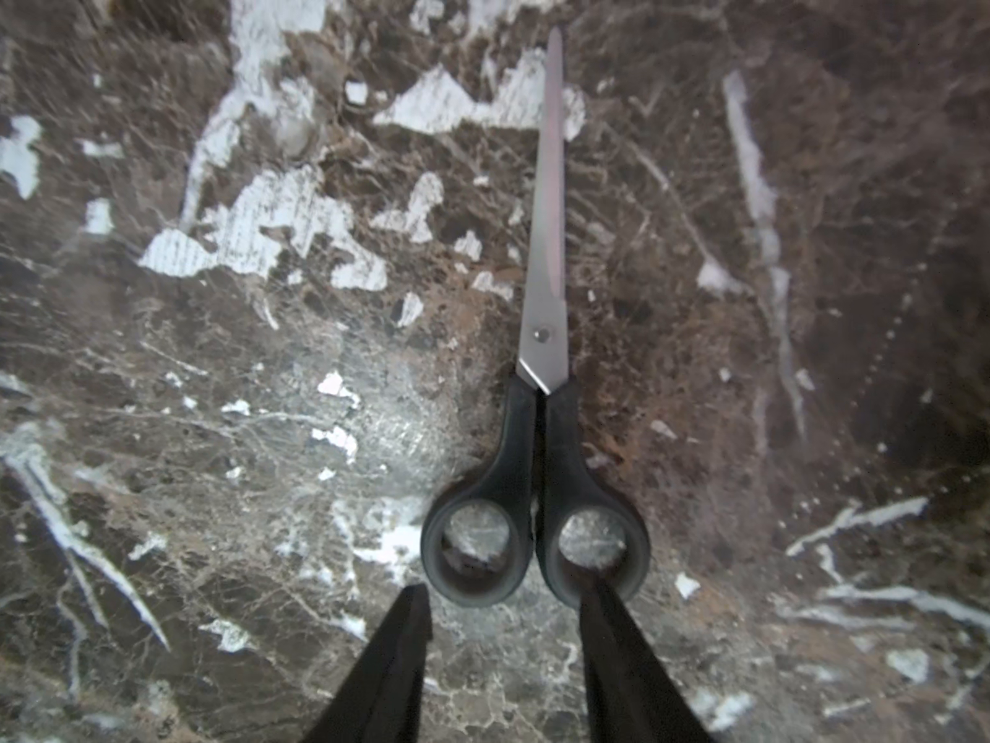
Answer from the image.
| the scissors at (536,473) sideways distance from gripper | 0.010m right |
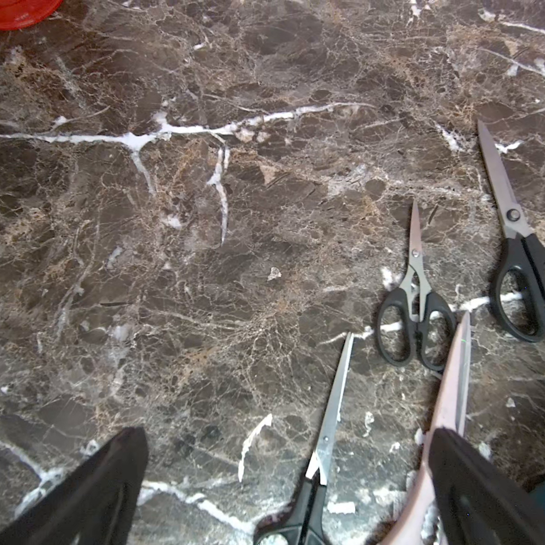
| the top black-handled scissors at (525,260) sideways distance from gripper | 0.178m right |
